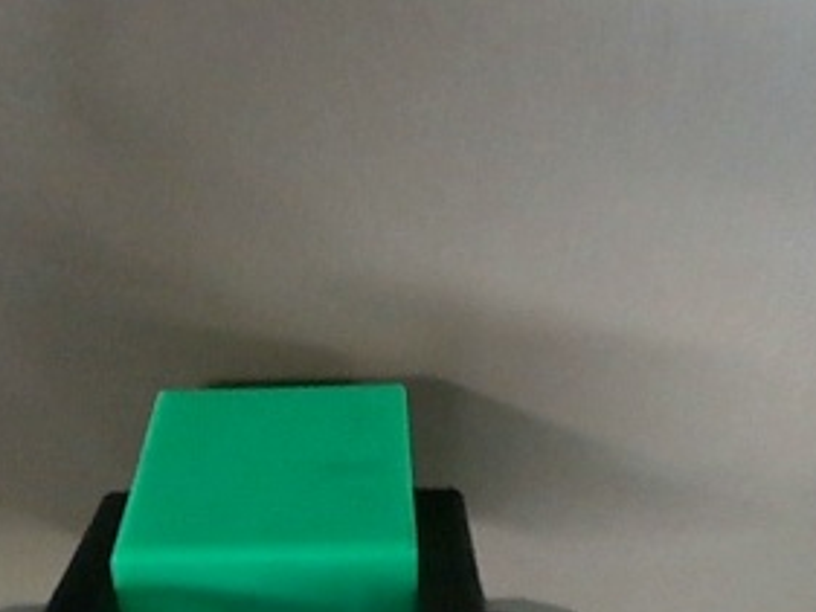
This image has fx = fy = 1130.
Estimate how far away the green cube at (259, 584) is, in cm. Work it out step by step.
True size ≈ 3.4 cm
Opposite edges: (115, 588), (417, 581)
Apparent size = √((417 − 115)² + (588 − 581)²) = 302 px
Depth = focal length × true size ÷ apparent size = 1130 × 3.4 ÷ 302 = 12.7 cm
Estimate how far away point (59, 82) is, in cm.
14.4
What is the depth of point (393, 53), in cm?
14.2
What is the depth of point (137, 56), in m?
0.14
